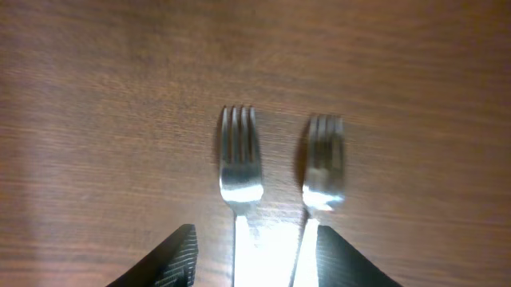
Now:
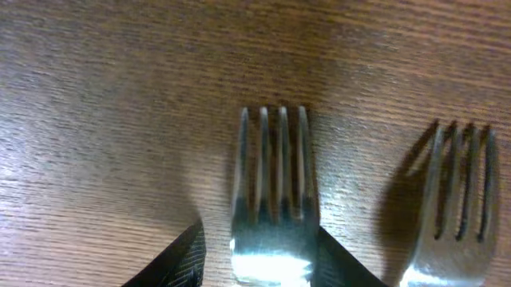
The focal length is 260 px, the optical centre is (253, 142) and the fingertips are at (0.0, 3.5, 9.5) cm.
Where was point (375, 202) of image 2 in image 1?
[290, 158]
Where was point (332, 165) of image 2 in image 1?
[265, 137]
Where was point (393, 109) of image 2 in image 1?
[291, 107]
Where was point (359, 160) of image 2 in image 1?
[279, 134]
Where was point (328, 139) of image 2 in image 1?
[262, 123]
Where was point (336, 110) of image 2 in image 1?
[264, 108]
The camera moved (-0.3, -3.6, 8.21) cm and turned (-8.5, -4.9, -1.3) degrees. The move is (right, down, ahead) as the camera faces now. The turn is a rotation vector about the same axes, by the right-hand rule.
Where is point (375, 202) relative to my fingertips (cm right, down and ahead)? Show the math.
In image 1: (290, 158)
Lens distortion: small
With the camera's turn undone = (290, 158) rotated by (8.5, 4.9, 1.3) degrees = (313, 120)
Disparity in y = 120 - 202 = -82 px
Pixels from centre = 120 - 142 = -22 px
Depth = (focal length × move down - pixels from centre × move ahead) / disparity = (260 × (-3.6) - (-22) × 8.21) / (-82) = (-936 - (-180.62)) / (-82) = -755.38 / (-82) = 9.2 cm
Right of the camera = (x - centre x) × depth / focal length = (375 - 253) × 9.2 / 260 = 4.3 cm
Down from the camera = (y - centre y) × depth / focal length = (202 - 142) × 9.2 / 260 = 2.1 cm
Offset = (right, down, depth) - fingertips = (4.3, 2.1, 9.2) - (0.0, 3.5, 9.5) = (4.3, -1.4, -0.3) cm
Is that point where the fingertips would close? maybe
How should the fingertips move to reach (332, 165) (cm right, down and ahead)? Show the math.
In image 1: (265, 137)
Lens distortion: small
With the camera's turn undone = (265, 137) rotated by (8.5, 4.9, 1.3) degrees = (288, 98)
Disparity in y = 98 - 165 = -67 px
Pixels from centre = 98 - 142 = -44 px
Depth = (focal length × move down - pixels from centre × move ahead) / disparity = (260 × (-3.6) - (-44) × 8.21) / (-67) = (-936 - (-361.24)) / (-67) = -574.76 / (-67) = 8.6 cm
Right of the camera = (x - centre x) × depth / focal length = (332 - 253) × 8.6 / 260 = 2.6 cm
Down from the camera = (y - centre y) × depth / focal length = (165 - 142) × 8.6 / 260 = 0.8 cm
Offset = (right, down, depth) - fingertips = (2.6, 0.8, 8.6) - (0.0, 3.5, 9.5) = (2.6, -2.7, -0.9) cm
Is that point where the fingertips would close? no
